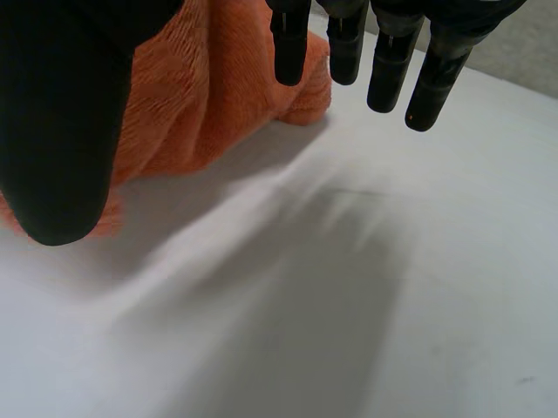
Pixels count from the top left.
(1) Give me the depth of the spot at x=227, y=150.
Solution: 0.265 metres.
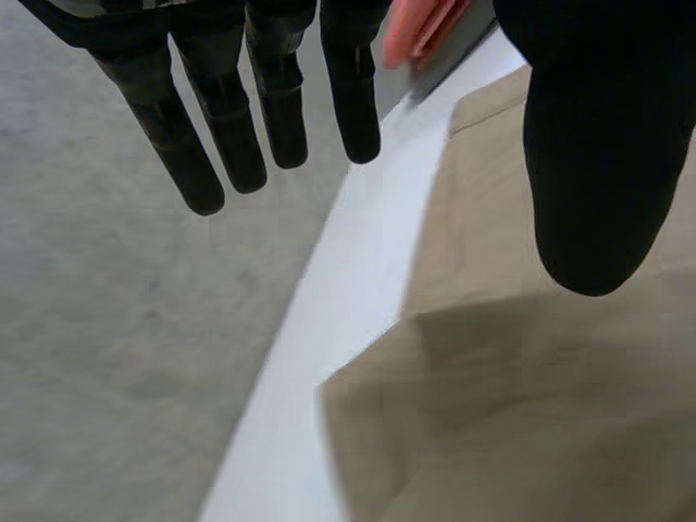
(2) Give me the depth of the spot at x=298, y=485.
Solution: 0.297 metres.
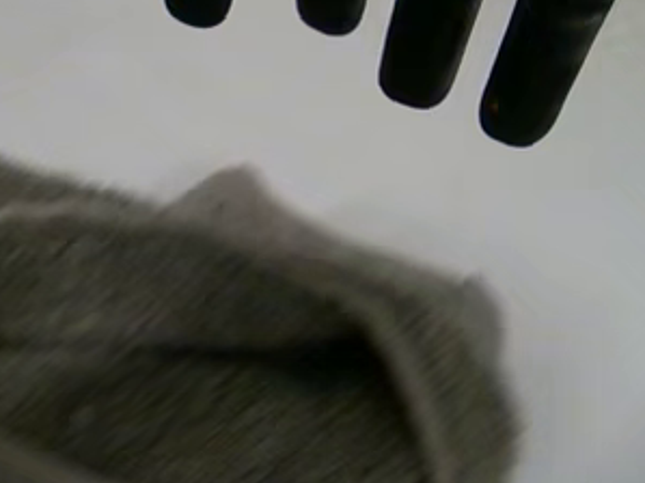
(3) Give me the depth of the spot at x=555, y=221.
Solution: 0.358 metres.
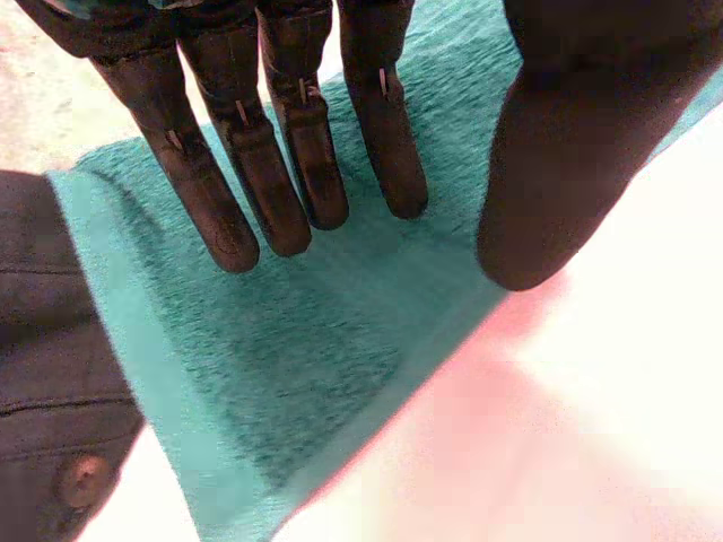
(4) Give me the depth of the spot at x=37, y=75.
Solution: 0.459 metres.
